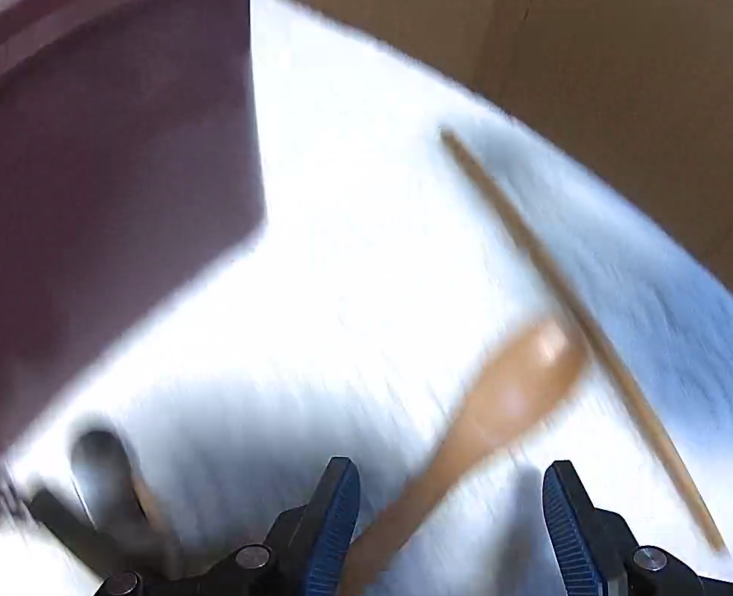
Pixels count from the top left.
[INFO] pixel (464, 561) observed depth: 0.112m
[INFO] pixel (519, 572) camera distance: 0.110m
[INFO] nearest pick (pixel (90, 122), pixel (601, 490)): Pixel (90, 122)
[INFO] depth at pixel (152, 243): 0.121m
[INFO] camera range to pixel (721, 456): 0.124m
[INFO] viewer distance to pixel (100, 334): 0.124m
